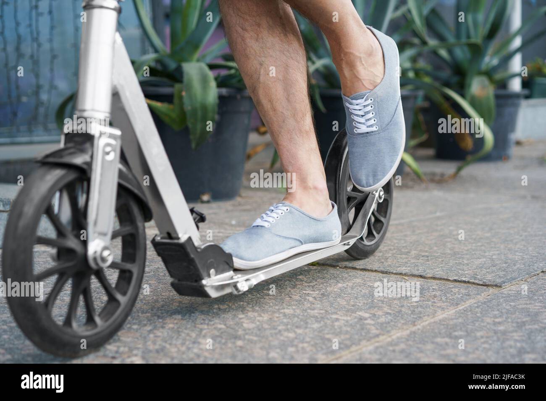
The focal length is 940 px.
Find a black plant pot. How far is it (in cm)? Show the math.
Pixel: (214, 152)
Edge pixels: (212, 199), (218, 88)
Size in the image = √((218 − 212)² + (199 − 88)²) = 111 px
Real size ≈ 30.3 cm
Depth = focal length × real size / size in the image = 940 × 30.3 / 111 = 256.6 cm
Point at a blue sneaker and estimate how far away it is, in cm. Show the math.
Pixel: (377, 125)
Edge pixels: (367, 190), (387, 36)
Size in the image = √((387 − 367)² + (190 − 36)²) = 155 px
Real size ≈ 26.7 cm
Depth = focal length × real size / size in the image = 940 × 26.7 / 155 = 161.9 cm
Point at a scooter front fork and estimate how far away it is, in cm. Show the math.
Pixel: (102, 194)
Edge pixels: (98, 268), (107, 126)
Size in the image = √((107 − 98)² + (268 − 126)²) = 142 px
Real size ≈ 19.4 cm
Depth = focal length × real size / size in the image = 940 × 19.4 / 142 = 128.4 cm
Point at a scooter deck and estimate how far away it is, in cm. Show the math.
Pixel: (290, 263)
Edge pixels: (208, 295), (382, 199)
Size in the image = √((382 − 208)² + (295 − 199)²) = 199 px
Real size ≈ 32.3 cm
Depth = focal length × real size / size in the image = 940 × 32.3 / 199 = 152.6 cm
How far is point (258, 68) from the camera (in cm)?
162.1
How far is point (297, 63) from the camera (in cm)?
163.7
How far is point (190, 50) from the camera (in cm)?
250.9
